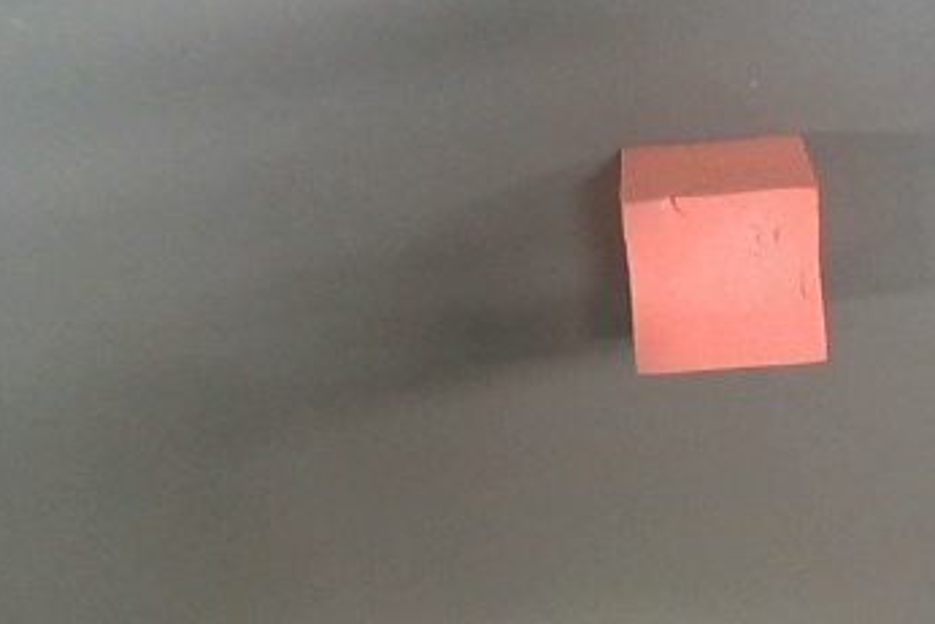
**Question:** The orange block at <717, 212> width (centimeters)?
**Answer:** 6.0

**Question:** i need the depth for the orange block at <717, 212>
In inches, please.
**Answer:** 12.9

